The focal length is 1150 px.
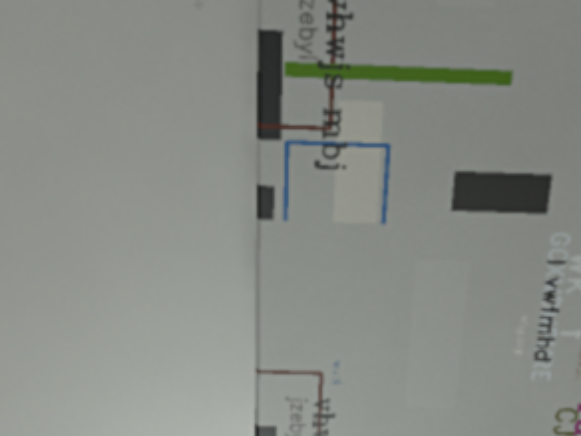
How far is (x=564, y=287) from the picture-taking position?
0.721 ft

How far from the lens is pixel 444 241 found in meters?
0.216

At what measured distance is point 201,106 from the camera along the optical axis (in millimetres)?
248

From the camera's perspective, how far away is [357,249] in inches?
8.57

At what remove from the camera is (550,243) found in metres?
0.216

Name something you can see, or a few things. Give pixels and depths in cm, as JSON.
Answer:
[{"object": "box", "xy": [552, 140], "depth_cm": 20.8}]
